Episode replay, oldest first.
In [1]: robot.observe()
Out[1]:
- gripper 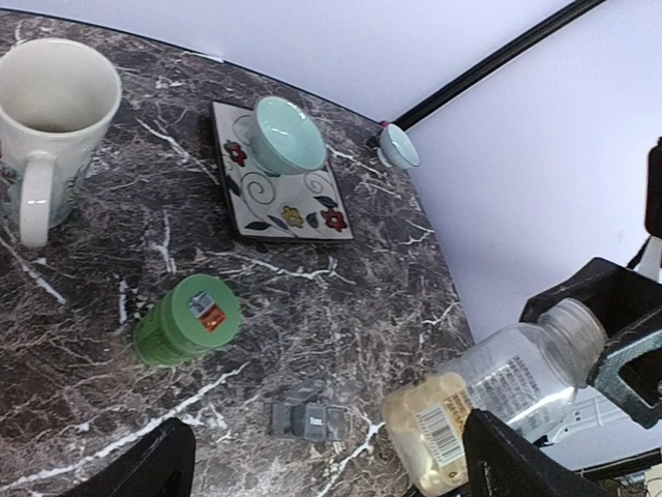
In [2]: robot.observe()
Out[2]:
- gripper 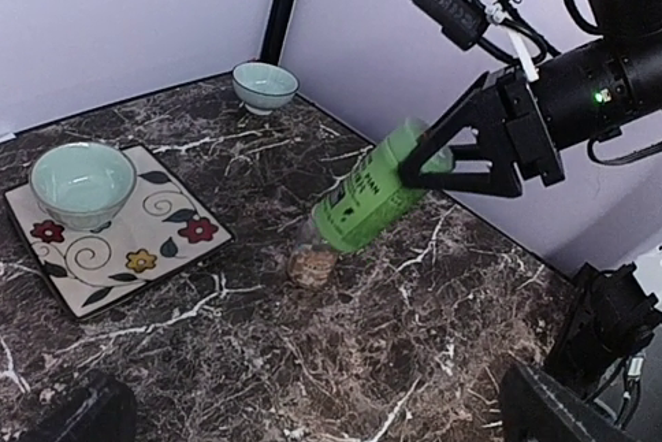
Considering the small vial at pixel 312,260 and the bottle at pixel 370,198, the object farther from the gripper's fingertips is the small vial.
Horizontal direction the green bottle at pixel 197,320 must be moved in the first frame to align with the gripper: right.
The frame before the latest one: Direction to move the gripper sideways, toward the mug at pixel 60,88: left.
